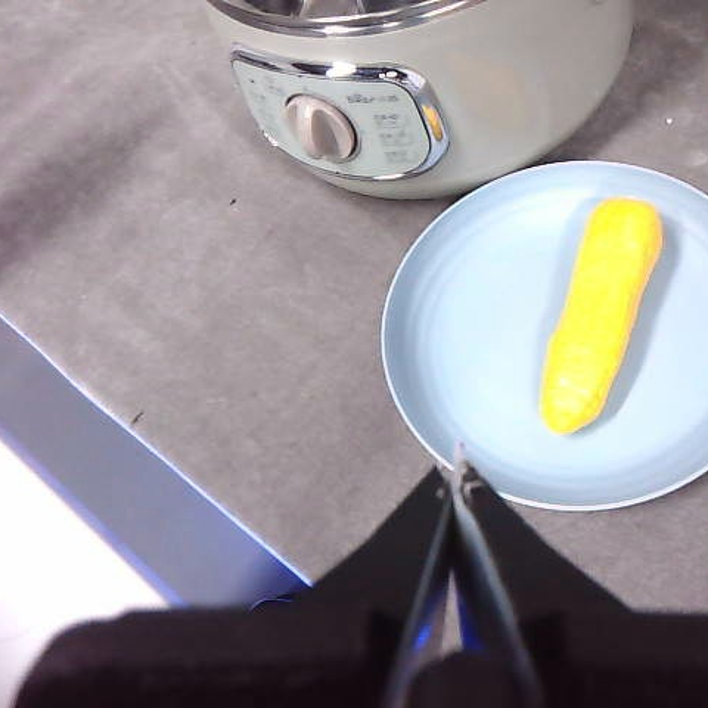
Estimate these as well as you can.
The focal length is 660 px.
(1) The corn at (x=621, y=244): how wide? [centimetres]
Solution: 3.4
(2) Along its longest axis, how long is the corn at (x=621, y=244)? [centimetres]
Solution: 13.1
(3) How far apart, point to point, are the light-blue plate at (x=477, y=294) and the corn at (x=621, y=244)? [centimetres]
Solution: 8.4
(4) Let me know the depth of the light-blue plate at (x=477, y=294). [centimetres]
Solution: 37.7
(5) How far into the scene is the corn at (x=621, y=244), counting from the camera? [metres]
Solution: 0.339
